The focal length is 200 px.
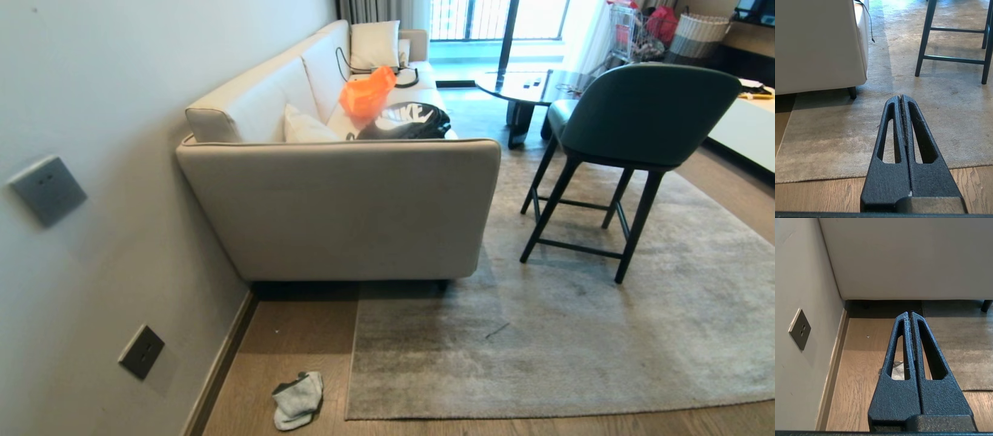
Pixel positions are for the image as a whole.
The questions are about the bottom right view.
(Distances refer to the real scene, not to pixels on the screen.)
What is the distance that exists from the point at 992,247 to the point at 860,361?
704 mm

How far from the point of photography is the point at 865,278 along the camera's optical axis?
850mm

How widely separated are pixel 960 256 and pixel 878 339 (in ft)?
1.666

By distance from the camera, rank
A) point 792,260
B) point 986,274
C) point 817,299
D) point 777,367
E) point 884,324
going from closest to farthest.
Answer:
point 777,367 → point 792,260 → point 817,299 → point 986,274 → point 884,324

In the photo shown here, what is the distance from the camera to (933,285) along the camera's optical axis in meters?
0.863

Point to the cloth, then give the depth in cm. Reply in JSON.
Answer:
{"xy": [898, 372], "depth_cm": 76.1}

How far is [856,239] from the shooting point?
72.4 centimetres

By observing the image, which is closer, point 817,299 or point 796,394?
point 796,394

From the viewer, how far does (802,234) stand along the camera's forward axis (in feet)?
1.859

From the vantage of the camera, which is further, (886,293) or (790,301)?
(886,293)

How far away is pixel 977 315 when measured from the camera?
1030 millimetres

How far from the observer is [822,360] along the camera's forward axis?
0.723m

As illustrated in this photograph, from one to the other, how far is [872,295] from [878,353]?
266 millimetres

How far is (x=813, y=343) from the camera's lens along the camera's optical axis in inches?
25.16

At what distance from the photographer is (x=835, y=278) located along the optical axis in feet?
2.856

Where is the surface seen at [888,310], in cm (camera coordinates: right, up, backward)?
(2.8, 9.0, -109.2)

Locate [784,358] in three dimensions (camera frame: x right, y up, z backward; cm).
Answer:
(-23.3, -7.5, -47.0)

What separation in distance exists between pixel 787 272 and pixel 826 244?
311 mm
